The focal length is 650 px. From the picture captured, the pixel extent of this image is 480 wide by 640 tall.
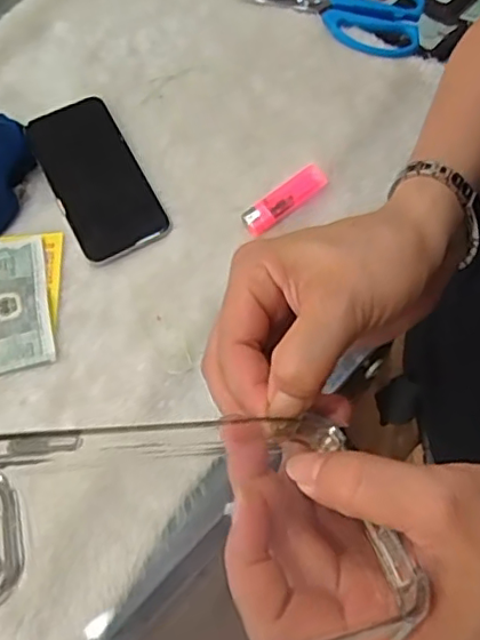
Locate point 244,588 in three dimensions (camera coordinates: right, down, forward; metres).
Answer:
(0.002, 0.085, 0.220)

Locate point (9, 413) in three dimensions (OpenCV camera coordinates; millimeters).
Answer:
(-172, 68, 518)

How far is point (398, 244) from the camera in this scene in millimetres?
258

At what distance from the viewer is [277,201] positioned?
21.36 inches

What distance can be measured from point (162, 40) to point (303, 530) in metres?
0.530

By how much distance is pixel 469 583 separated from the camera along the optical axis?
0.208 metres

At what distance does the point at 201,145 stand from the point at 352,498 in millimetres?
421

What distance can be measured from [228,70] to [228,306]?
40.1cm

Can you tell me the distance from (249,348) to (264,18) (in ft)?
1.525

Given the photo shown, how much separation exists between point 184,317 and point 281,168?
154 mm

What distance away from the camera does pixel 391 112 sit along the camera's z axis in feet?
1.884

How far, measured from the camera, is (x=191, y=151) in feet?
1.881

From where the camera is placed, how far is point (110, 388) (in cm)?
51.8

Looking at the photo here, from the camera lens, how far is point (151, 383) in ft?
1.702

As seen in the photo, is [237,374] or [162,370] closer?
[237,374]

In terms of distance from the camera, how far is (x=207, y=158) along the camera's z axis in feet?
1.872

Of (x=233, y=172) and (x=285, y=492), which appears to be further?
(x=233, y=172)

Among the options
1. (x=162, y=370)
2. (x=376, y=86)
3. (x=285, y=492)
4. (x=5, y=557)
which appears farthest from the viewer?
(x=376, y=86)

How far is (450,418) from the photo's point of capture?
38.4cm

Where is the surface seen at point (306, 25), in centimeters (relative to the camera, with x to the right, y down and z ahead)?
(6.5, -28.9, 60.3)

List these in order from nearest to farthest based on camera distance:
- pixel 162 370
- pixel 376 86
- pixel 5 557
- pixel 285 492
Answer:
pixel 5 557
pixel 285 492
pixel 162 370
pixel 376 86

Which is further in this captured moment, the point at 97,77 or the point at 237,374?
the point at 97,77

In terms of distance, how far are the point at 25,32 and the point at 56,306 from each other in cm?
29.5
